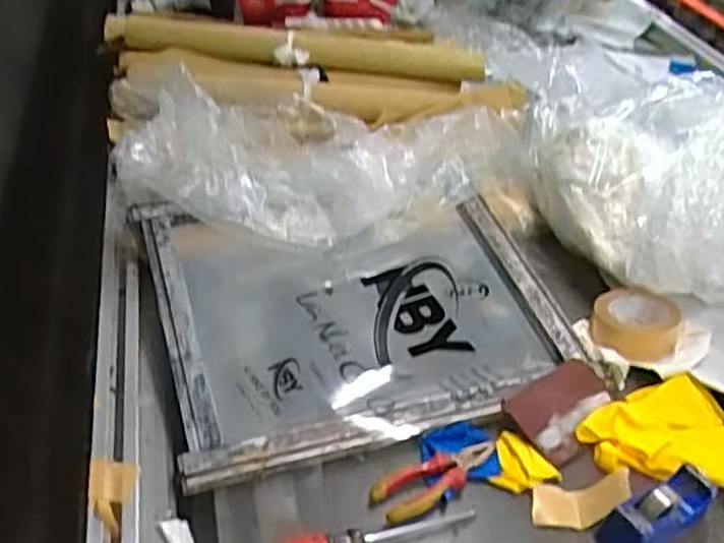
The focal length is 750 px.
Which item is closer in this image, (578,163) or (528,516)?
(528,516)

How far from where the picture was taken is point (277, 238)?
40.77 inches

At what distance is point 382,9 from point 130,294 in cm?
99.6

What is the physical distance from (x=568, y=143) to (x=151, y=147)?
23.14 inches

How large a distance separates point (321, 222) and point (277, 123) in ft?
0.725

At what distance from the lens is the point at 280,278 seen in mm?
1044

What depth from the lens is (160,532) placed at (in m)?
0.766

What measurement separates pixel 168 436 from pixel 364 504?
0.233 m

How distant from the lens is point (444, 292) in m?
1.045

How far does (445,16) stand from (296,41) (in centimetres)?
54.0

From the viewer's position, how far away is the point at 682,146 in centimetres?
100.5

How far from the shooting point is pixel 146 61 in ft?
4.424

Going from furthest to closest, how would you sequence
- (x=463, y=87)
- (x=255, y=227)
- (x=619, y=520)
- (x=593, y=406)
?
(x=463, y=87)
(x=255, y=227)
(x=593, y=406)
(x=619, y=520)

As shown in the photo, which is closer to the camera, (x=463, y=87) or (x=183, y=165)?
(x=183, y=165)

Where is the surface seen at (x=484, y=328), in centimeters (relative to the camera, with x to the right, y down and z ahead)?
(16.4, 7.7, 100.7)

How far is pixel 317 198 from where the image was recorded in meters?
1.085

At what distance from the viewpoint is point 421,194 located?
112.7 centimetres

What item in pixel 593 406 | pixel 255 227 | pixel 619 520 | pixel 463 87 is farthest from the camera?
pixel 463 87

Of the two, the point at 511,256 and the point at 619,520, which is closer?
the point at 619,520

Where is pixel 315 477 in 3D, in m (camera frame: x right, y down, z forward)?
(-0.051, 0.227, 0.830)

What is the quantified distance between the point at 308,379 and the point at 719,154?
0.582 metres

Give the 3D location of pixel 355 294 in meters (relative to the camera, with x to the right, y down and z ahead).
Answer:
(-0.009, 0.032, 1.041)

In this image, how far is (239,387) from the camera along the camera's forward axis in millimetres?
906
